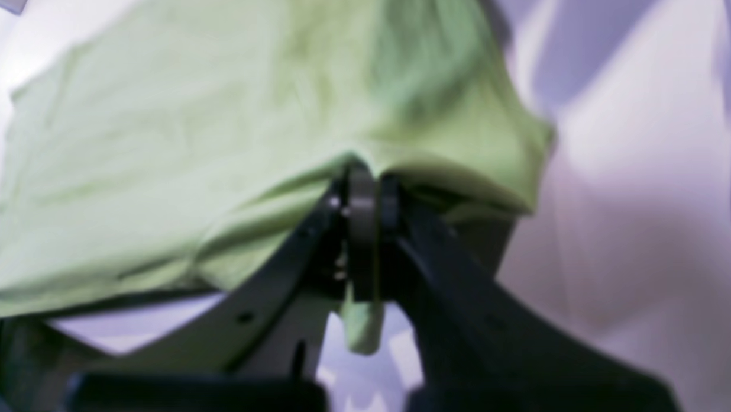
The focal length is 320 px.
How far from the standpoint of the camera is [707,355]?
0.471 ft

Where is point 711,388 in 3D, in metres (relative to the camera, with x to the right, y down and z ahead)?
(0.158, 0.083, 0.141)

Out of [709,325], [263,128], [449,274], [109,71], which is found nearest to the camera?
[449,274]

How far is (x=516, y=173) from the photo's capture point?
0.581 feet

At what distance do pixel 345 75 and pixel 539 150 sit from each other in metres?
0.133

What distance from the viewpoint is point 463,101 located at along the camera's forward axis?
0.613ft

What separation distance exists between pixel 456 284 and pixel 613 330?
0.484 feet

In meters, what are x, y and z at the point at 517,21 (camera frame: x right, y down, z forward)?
(0.094, -0.114, 0.198)

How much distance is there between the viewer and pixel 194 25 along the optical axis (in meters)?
0.315

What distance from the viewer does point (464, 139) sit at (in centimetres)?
18.3

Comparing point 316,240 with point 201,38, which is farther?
point 201,38

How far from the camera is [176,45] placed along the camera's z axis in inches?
12.38

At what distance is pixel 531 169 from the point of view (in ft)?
0.586

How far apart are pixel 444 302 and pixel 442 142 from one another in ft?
0.451

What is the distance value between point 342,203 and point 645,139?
0.558 ft

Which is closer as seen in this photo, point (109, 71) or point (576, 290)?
point (576, 290)

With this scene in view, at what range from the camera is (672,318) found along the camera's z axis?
15.0cm

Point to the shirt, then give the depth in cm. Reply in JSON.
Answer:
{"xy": [228, 141], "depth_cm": 25.3}
